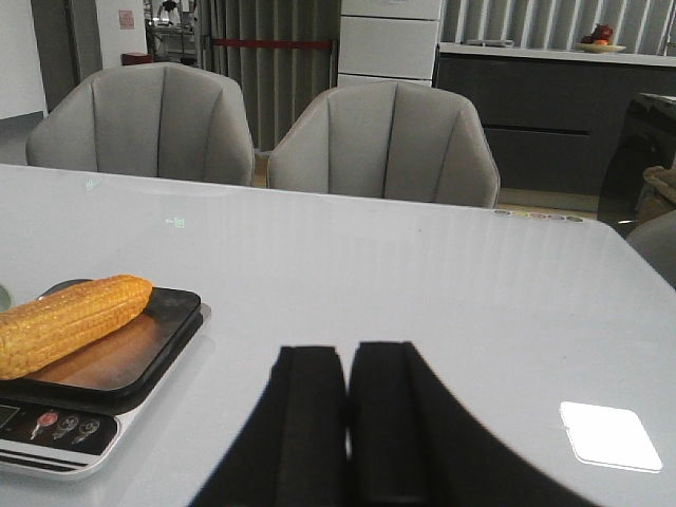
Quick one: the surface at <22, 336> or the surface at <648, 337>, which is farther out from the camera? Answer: surface at <648, 337>
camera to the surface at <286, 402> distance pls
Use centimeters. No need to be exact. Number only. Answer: 9
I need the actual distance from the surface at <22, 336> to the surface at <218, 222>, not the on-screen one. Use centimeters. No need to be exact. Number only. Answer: 42
